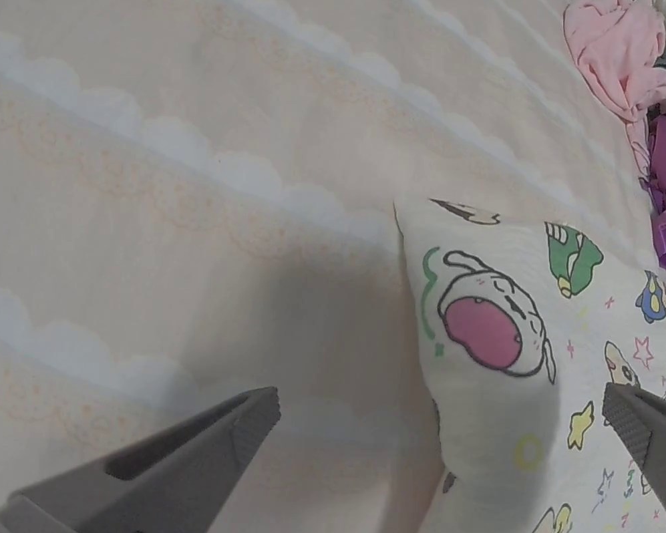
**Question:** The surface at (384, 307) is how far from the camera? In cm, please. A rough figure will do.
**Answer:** 14 cm

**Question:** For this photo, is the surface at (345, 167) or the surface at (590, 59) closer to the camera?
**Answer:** The surface at (345, 167)

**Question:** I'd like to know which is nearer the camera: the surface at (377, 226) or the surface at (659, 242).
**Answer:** The surface at (377, 226)

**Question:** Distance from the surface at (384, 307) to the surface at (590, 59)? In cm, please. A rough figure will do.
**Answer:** 33 cm

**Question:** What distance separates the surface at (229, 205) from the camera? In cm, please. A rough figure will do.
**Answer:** 13 cm

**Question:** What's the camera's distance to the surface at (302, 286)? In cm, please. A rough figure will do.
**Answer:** 13 cm

